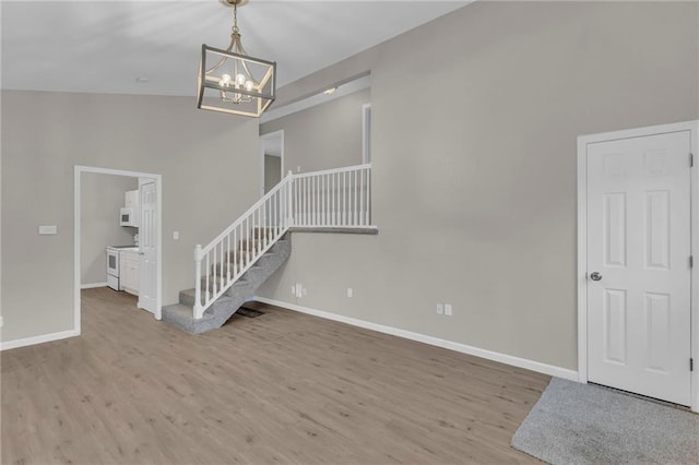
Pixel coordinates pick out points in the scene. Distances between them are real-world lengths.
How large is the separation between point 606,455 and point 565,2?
3.63m

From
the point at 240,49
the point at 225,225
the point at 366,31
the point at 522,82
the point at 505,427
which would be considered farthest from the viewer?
the point at 225,225

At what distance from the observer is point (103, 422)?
256 centimetres

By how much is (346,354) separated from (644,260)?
9.45 feet

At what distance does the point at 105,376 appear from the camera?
133 inches

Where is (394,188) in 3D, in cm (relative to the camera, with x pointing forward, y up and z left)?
(461, 57, -58)

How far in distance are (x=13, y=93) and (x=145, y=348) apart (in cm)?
337

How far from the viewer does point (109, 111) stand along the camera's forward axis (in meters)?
4.96

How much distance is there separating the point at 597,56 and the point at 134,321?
6.44m

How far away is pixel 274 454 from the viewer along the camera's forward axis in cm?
221

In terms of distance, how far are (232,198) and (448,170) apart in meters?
3.83

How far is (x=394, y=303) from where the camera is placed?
4.61 m

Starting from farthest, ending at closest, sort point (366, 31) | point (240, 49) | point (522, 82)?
point (366, 31) > point (522, 82) > point (240, 49)

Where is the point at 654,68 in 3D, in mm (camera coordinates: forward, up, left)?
(2867, 1311, -2435)

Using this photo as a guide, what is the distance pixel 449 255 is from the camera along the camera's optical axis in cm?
407

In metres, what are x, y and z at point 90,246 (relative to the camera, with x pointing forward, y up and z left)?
(8.34, -0.32, 6.02)

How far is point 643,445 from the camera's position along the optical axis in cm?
228

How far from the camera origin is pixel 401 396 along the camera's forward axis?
2.96 meters

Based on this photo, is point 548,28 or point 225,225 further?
point 225,225

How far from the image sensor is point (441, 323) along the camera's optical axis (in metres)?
4.15

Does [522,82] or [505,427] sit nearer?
[505,427]

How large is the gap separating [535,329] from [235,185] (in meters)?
5.03
